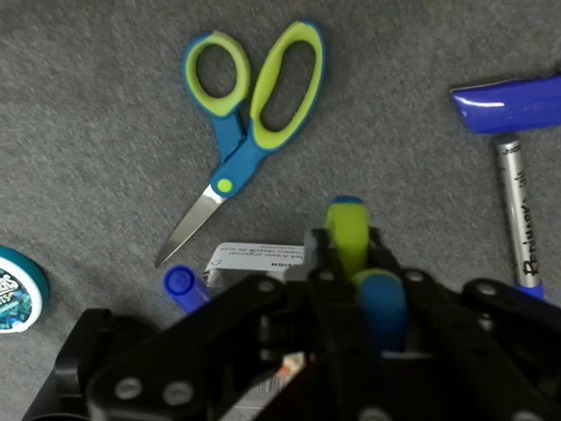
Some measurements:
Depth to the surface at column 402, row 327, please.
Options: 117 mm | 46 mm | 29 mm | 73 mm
117 mm
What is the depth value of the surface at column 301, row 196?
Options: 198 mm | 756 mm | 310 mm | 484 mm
310 mm
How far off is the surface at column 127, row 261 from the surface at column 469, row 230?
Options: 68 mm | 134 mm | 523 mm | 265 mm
265 mm
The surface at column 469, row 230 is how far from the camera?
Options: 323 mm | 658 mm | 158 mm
323 mm
